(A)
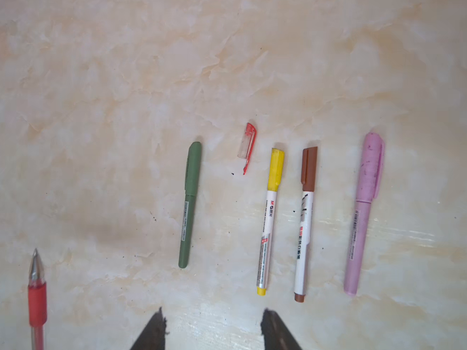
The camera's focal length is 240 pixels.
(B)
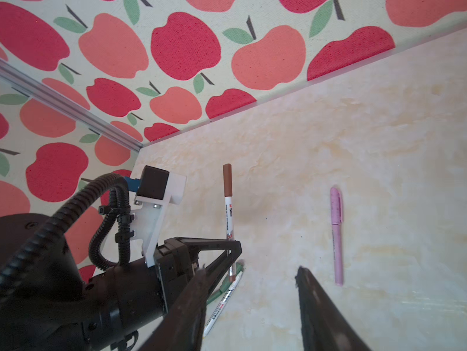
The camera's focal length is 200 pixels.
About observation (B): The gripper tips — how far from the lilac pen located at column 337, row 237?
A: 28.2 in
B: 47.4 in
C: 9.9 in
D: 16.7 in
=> C: 9.9 in
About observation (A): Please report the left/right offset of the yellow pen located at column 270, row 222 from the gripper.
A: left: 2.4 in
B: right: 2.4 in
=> B: right: 2.4 in
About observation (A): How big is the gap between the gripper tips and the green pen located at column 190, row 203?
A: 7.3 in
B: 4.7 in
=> A: 7.3 in
